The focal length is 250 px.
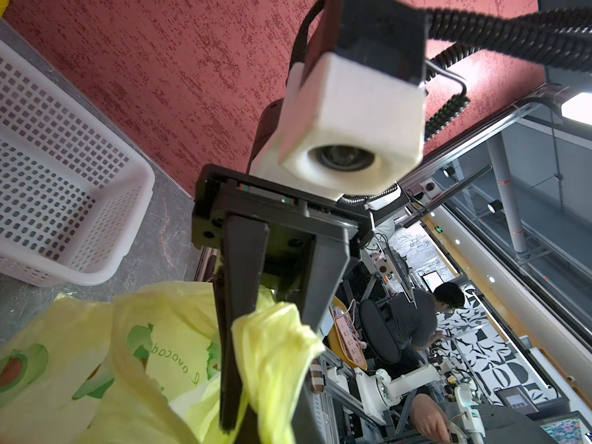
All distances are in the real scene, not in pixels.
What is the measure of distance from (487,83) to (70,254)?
3.263 feet

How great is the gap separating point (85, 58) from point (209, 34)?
0.305 meters

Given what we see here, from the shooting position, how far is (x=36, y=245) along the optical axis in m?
0.326

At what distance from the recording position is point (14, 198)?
0.327m

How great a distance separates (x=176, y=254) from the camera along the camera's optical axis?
0.550m

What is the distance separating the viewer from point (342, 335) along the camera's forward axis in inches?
46.54

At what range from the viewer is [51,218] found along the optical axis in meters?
0.357

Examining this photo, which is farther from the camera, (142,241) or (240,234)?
(142,241)

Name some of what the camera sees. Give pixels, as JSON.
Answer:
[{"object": "white mesh basket", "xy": [41, 173]}]

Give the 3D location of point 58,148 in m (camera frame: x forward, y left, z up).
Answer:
(0.389, 0.399, 0.115)

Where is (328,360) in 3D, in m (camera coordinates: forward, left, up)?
(0.890, -0.109, -0.456)

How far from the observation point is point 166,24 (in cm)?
54.4

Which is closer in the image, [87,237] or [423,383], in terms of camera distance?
[87,237]

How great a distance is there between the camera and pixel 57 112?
1.203 feet

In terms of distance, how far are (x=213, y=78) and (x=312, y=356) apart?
2.261 feet

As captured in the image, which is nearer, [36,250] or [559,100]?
[36,250]

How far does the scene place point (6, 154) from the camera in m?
0.343

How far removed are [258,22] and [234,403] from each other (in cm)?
69.1
